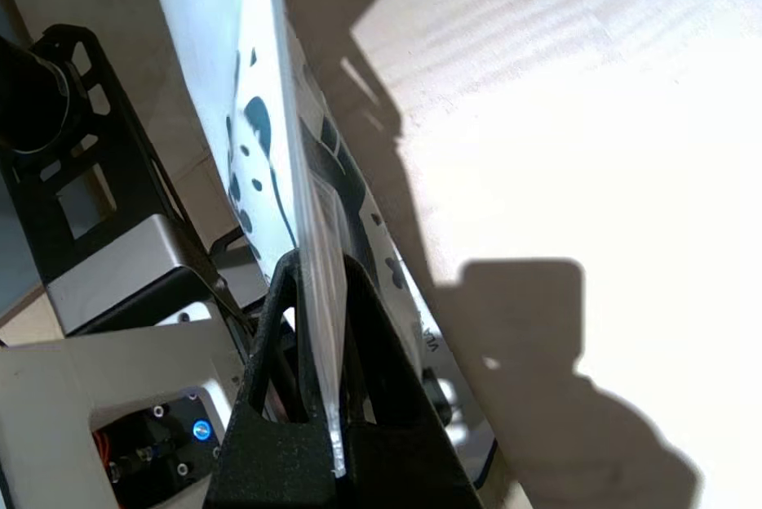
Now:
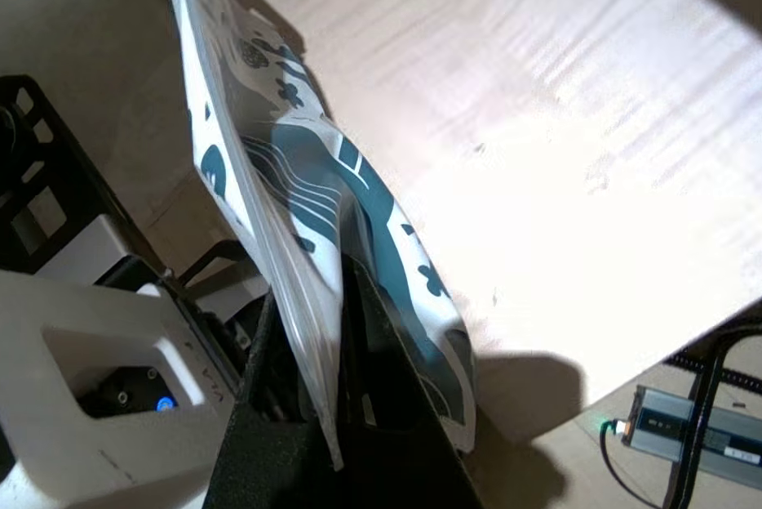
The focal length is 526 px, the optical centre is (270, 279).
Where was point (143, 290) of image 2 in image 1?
[192, 310]
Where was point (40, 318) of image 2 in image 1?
[89, 398]
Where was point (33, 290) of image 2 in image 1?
[83, 360]
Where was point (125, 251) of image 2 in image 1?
[177, 259]
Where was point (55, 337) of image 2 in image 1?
[101, 415]
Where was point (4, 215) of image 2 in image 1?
[50, 186]
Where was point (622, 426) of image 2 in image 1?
hidden
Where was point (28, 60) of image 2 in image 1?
out of view
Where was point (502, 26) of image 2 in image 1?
[706, 139]
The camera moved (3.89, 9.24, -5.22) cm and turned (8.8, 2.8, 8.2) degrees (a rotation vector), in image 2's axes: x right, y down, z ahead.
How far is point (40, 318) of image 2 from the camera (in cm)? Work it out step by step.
In image 1: (89, 398)
Lens distortion: small
With the camera's turn undone = (89, 398) rotated by (-8.8, -2.8, -8.2) degrees = (76, 518)
Shift in y = 518 - 318 = 200 px
Pixels from centre = 518 - 279 = 239 px
Depth = (focal length * move down - pixels from centre * move ahead) / shift = (526 * 9.24 - 239 * (-5.22)) / 200 = (4860.24 - (-1247.58)) / 200 = 6107.82 / 200 = 30.5 cm
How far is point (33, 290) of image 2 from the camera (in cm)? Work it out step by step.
In image 1: (83, 360)
Lens distortion: small
With the camera's turn undone = (83, 360) rotated by (-8.8, -2.8, -8.2) degrees = (66, 477)
Shift in y = 477 - 290 = 187 px
Pixels from centre = 477 - 279 = 198 px
Depth = (focal length * move down - pixels from centre * move ahead) / shift = (526 * 9.24 - 198 * (-5.22)) / 187 = (4860.24 - (-1033.56)) / 187 = 5893.8 / 187 = 31.5 cm
